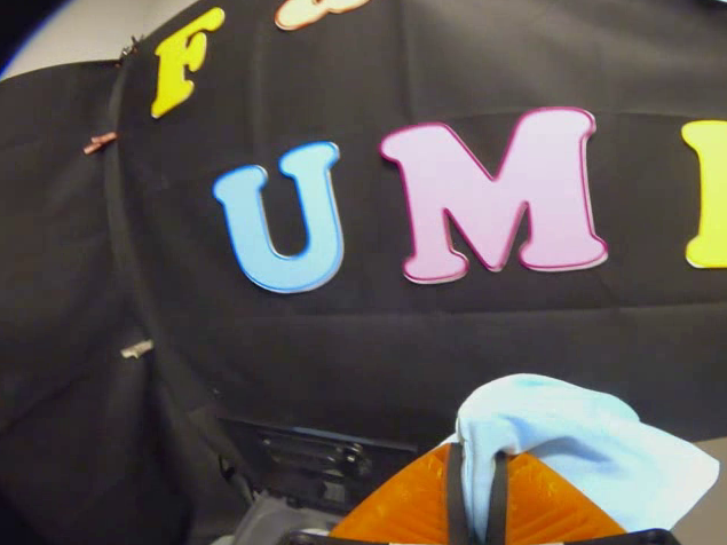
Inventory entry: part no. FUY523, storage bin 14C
How far apart are the dark panel at x=311, y=457 and the point at x=508, y=188 in real space, point to point? Use centimeters.
56.0 cm
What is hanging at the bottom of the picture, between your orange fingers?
A light blue cloth
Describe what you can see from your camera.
Large colourful letters, including a yellow F, a blue U and a pink M, are fixed to a black fabric backdrop held with small clips along its left side. At the bottom, an orange gripper holds a pale blue cloth, with some dark and grey equipment visible behind it to the left.
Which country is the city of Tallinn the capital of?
Tallinn is the capital of Estonia.
distance from camera to the dark panel at x=311, y=457? Use centimeters.
47.8 cm
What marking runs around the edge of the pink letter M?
It has a darker magenta outline around its edge.
Estimate the distance from the camera to the point at x=439, y=53. Use centimeters.
54.0 cm
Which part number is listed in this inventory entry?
The part number listed is FUY523.
